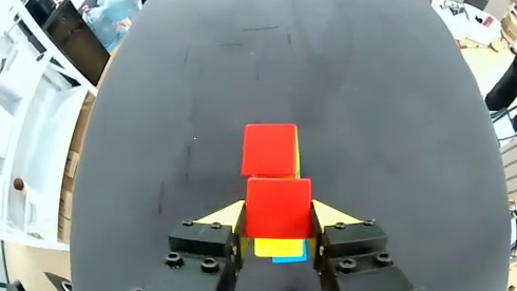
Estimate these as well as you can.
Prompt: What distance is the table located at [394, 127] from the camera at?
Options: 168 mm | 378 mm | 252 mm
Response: 252 mm

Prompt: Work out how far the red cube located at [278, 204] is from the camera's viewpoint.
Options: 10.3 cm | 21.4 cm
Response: 10.3 cm

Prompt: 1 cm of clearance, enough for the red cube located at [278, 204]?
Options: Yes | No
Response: No

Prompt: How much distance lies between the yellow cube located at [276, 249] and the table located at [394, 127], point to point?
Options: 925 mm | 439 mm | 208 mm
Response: 208 mm

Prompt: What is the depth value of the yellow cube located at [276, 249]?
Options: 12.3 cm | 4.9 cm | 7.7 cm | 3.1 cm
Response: 12.3 cm

